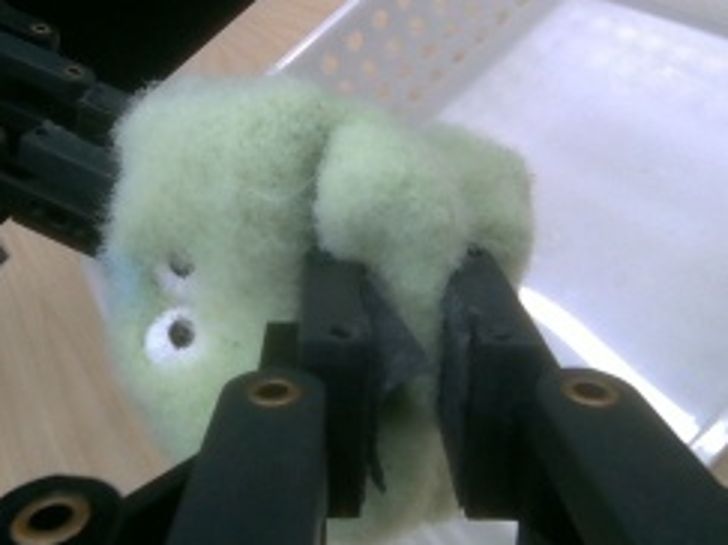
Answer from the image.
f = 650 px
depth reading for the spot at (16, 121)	167 mm
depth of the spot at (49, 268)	384 mm
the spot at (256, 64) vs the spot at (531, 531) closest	The spot at (531, 531)
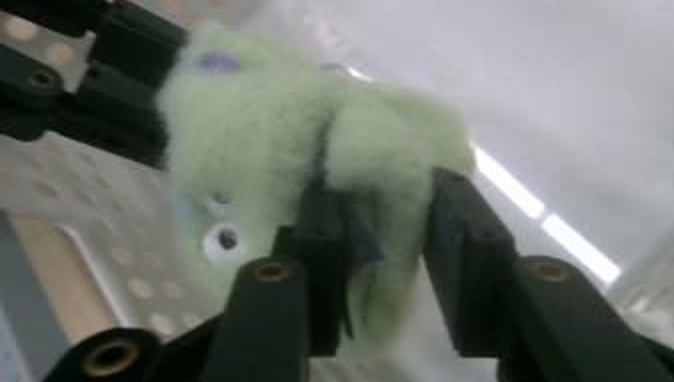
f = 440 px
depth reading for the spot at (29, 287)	119 mm
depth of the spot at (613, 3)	163 mm
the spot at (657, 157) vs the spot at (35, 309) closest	The spot at (35, 309)
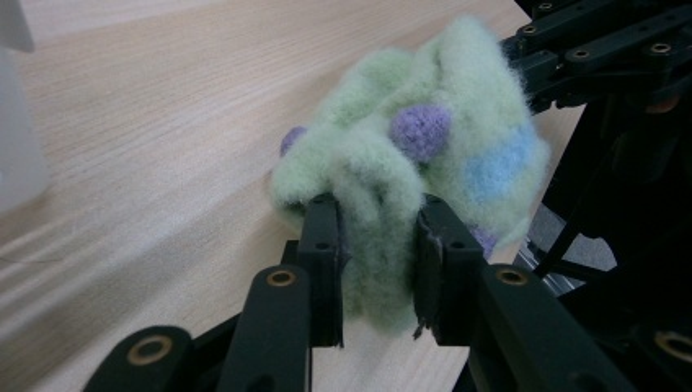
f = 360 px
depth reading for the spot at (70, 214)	101 mm
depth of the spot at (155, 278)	104 mm
